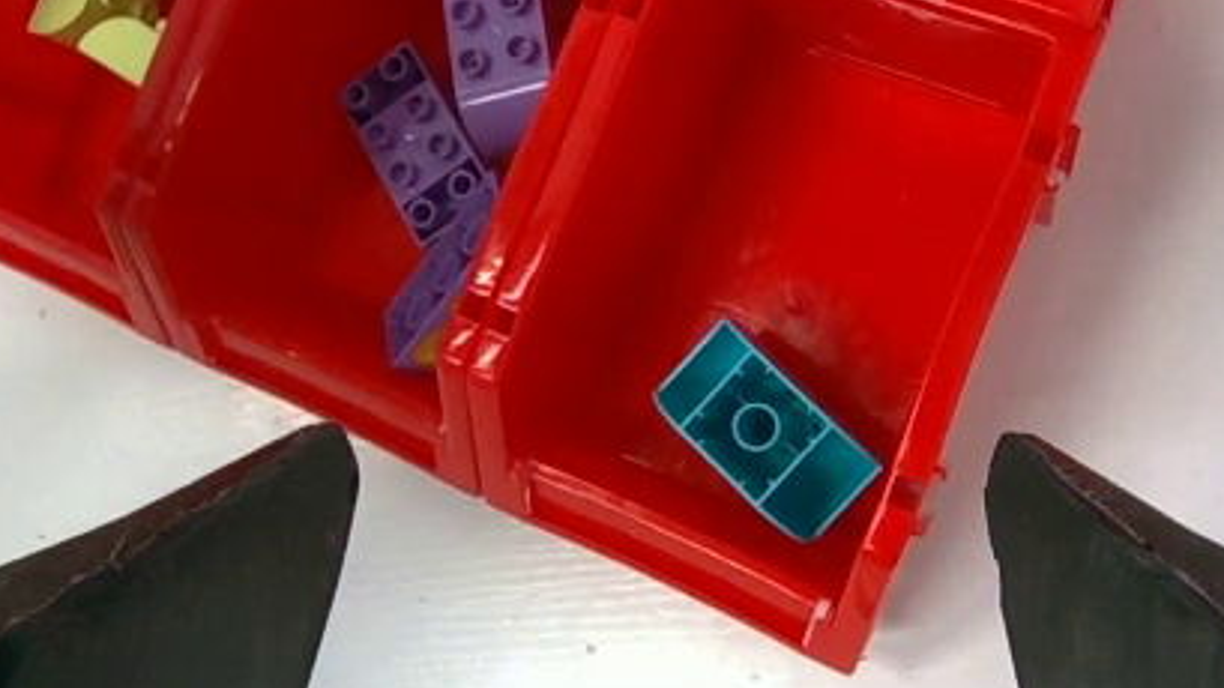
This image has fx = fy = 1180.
Prompt: In a horizontally flipped copy of this photo, which side of the small teal brick at (791, 462) would the purple lego at (414, 139) be on: left or right?
Response: Right.

Prompt: A tray lid slides in from the camera's right side. Which is hidden last: the purple lego at (414, 139) or the small teal brick at (791, 462)?
Response: The purple lego.

Prompt: If the photo were a map with north at the top, would the purple lego at (414, 139) be south of the small teal brick at (791, 462)?
Response: No.

